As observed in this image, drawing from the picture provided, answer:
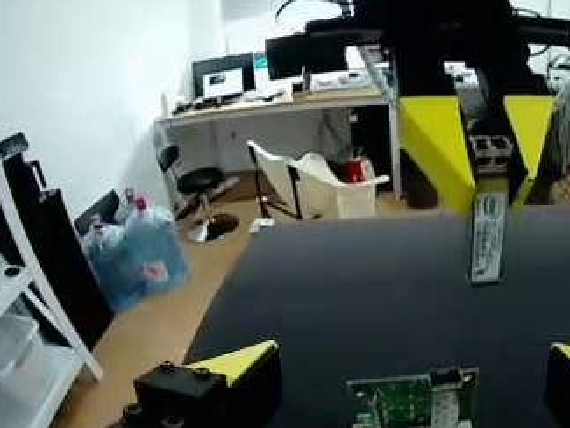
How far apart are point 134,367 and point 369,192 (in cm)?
131.5

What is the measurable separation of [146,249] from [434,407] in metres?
1.882

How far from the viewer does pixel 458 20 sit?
141 millimetres

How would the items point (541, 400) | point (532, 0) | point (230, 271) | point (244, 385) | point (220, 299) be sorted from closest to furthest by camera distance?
point (244, 385), point (541, 400), point (220, 299), point (230, 271), point (532, 0)

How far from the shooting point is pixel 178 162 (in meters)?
2.913

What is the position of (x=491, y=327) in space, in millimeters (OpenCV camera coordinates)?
(218, 128, 343)

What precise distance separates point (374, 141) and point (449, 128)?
2335mm

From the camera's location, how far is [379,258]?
1.687ft

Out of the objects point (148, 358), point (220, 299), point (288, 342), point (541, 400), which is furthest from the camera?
point (148, 358)

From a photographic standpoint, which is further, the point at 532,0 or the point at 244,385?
the point at 532,0

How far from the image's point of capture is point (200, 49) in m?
2.989

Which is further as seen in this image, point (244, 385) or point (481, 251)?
point (481, 251)

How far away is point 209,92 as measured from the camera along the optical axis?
9.480ft

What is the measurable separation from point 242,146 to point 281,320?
2.866 meters

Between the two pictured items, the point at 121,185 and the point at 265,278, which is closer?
the point at 265,278

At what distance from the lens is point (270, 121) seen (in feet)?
9.891

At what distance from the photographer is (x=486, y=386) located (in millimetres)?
280

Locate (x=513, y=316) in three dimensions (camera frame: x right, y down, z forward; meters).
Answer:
(0.249, 0.120, 0.346)

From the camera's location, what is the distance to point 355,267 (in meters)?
0.508

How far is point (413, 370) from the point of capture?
0.326 meters

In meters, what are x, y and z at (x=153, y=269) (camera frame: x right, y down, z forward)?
(-0.726, 0.283, 1.892)

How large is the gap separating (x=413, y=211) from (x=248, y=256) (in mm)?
1829

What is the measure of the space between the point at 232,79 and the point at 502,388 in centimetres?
290.9
